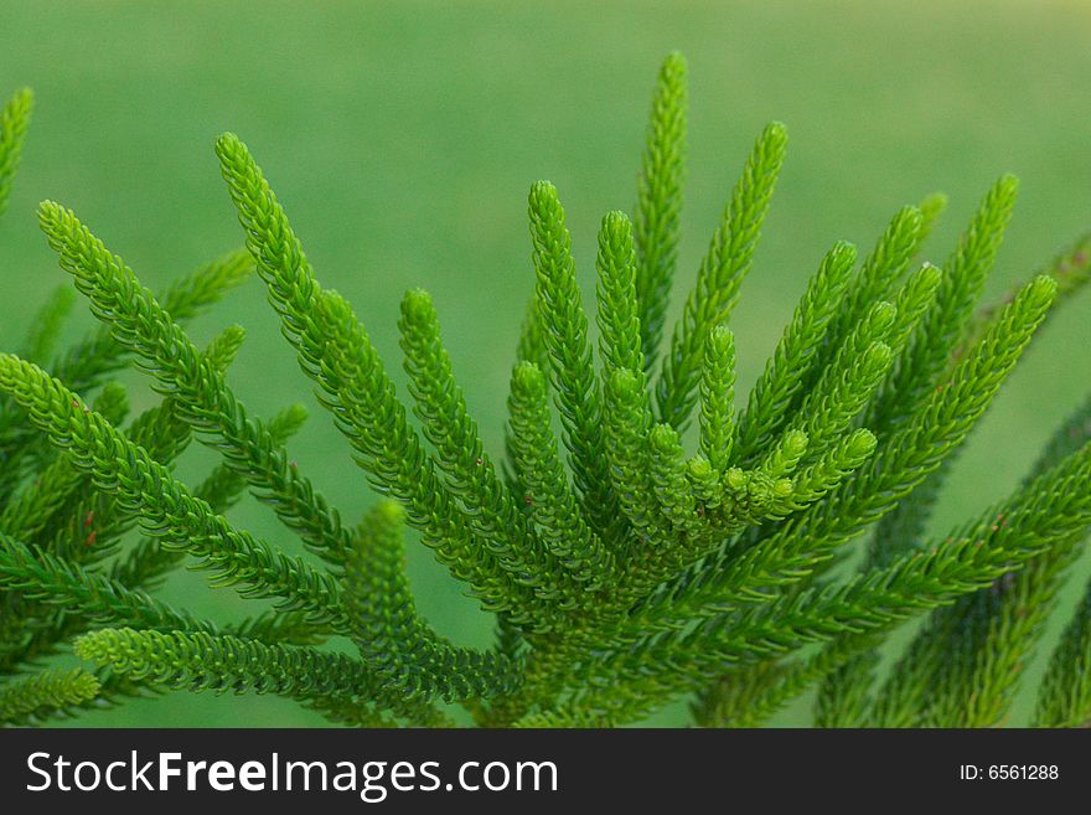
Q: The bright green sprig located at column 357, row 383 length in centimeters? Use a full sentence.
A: The maximum extent of the bright green sprig located at column 357, row 383 is roughly 12.0 centimeters.
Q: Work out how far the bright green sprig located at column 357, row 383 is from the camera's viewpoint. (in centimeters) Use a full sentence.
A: The distance from the camera to the bright green sprig located at column 357, row 383 is 38.6 centimeters.
